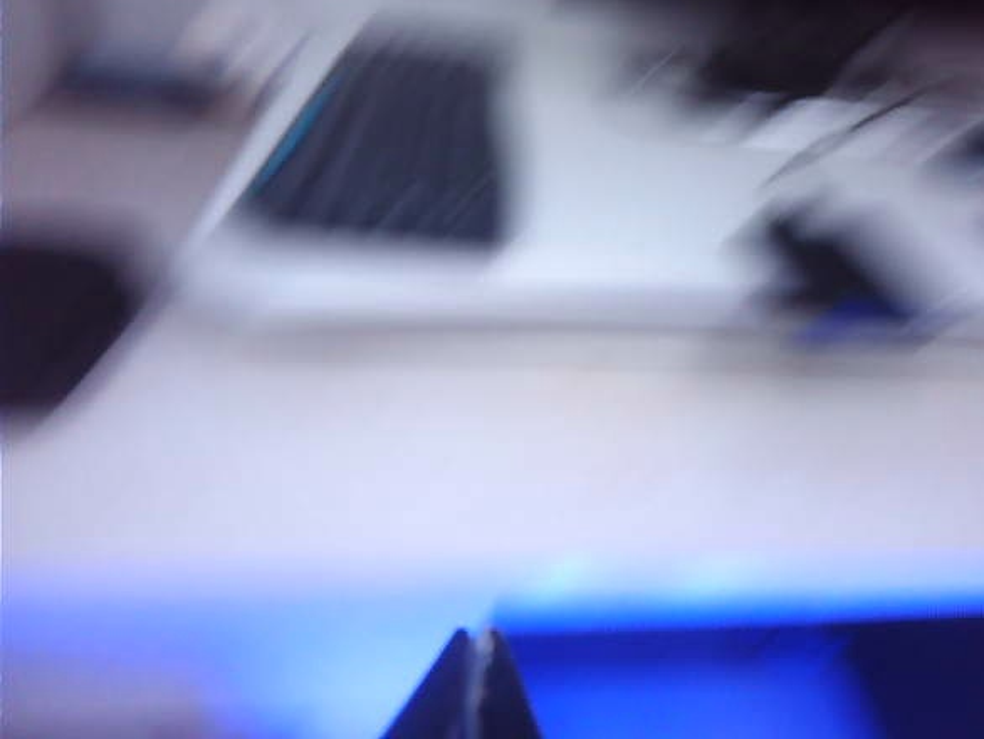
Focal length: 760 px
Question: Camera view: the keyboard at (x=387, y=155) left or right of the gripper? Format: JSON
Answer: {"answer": "left"}

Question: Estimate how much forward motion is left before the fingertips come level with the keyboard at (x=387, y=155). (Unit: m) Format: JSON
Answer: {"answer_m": 0.410}

